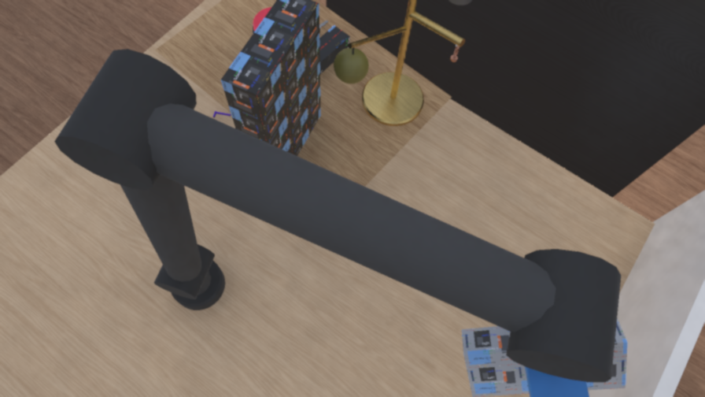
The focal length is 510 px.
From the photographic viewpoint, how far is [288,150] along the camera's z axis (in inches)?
37.04

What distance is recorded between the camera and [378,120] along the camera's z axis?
3.429 ft

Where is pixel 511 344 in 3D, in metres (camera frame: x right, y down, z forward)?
(0.110, 0.101, 0.355)

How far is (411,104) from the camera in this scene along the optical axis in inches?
41.77

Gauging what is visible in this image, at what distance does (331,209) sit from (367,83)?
2.548 feet

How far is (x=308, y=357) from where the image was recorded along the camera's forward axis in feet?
2.832

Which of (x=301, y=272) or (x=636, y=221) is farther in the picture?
(x=636, y=221)

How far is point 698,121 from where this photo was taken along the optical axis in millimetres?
1177

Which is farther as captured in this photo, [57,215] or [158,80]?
[57,215]

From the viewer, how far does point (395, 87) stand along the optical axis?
102.6 centimetres

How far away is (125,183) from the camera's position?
1.237 ft

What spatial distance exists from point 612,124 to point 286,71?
0.965 meters

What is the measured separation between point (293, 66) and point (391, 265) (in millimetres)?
516

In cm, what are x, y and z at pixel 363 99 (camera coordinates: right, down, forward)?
(2.2, -20.5, 106.2)

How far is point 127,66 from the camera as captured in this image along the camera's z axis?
34.6 centimetres

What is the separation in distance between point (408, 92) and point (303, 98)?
0.273 m

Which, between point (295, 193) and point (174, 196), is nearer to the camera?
point (295, 193)
